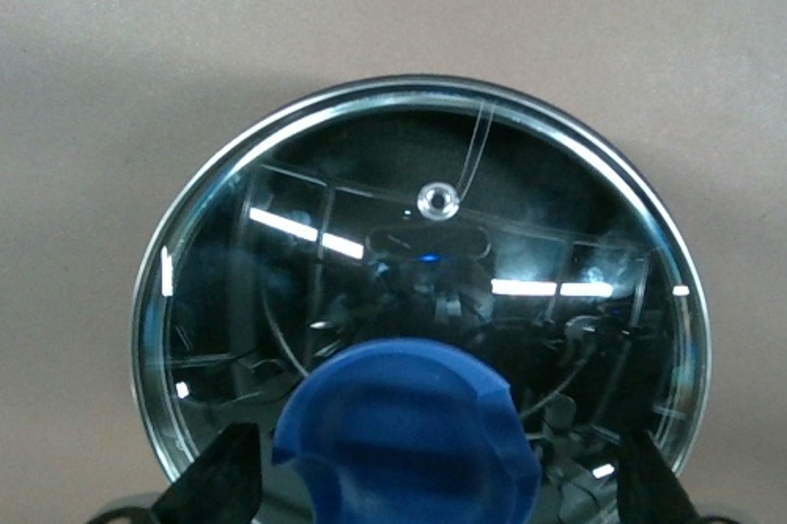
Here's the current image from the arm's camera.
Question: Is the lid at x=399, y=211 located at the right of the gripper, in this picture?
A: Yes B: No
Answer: B: No

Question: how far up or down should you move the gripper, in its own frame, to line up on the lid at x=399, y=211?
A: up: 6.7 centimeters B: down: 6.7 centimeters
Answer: A: up: 6.7 centimeters

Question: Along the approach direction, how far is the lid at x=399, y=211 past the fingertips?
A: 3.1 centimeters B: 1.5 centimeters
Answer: B: 1.5 centimeters

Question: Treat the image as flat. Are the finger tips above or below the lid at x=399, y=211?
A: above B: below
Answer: B: below

